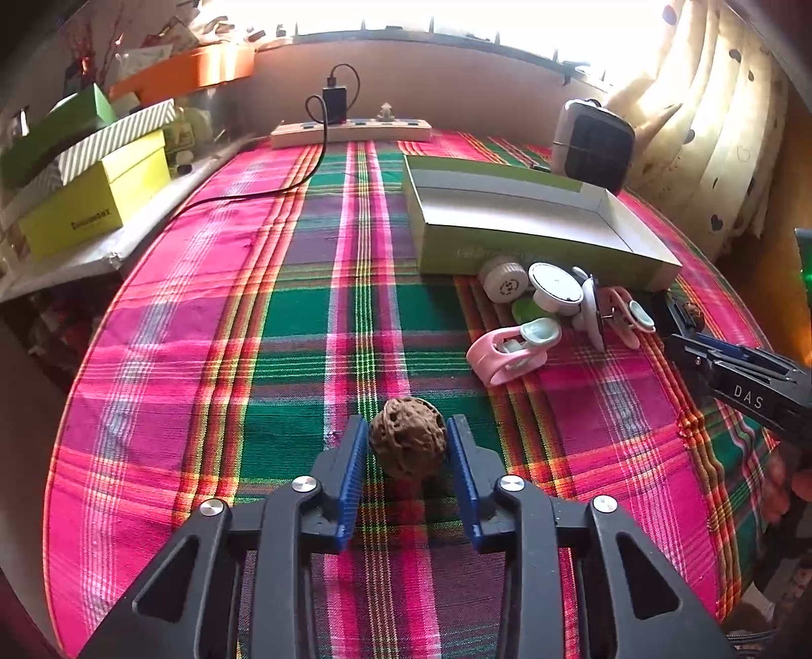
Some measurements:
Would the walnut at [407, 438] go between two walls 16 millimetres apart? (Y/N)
N
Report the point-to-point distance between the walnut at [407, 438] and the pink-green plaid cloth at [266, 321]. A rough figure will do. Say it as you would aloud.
one hundred seven millimetres
